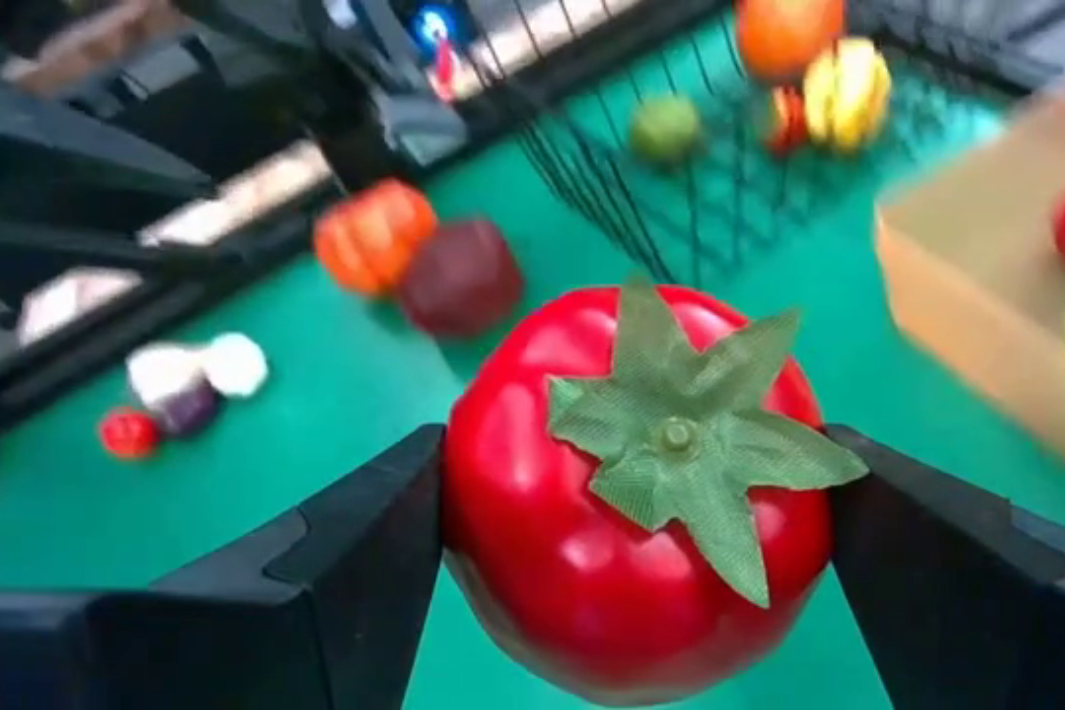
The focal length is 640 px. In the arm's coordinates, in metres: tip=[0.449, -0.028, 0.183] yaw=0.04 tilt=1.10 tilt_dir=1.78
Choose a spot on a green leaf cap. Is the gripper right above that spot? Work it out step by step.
Green leaf cap: at (639, 496)
Where the gripper would land: (648, 459)
Error right in the picture: about 0.002 m
Error up in the picture: about -0.016 m
Picture right, in the arm's axes = (cos(yaw), sin(yaw)) = (cos(0.04), sin(0.04)) = (0.999, 0.040)
Picture up, in the arm's axes = (-sin(yaw), cos(yaw)) = (-0.040, 0.999)
Move = error right * picture right + error up * picture up = 0.002 * (0.999, 0.040) + (-0.016) * (-0.040, 0.999) = (0.003, -0.016) m
Target = tip + move = (0.449, -0.028) + (0.003, -0.016) = (0.452, -0.044) m
Distance to move = sqrt(0.003^2 + (-0.016)^2) = 0.016 m
Lined up (within 0.02 m)? 0.016 < 0.02, so yes
